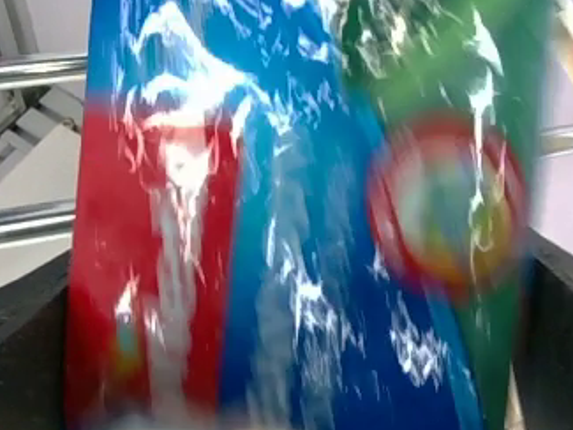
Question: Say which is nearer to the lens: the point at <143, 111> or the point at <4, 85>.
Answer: the point at <143, 111>

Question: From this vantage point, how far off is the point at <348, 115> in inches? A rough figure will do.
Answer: 4 inches

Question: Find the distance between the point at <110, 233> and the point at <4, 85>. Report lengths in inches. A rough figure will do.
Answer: 5 inches

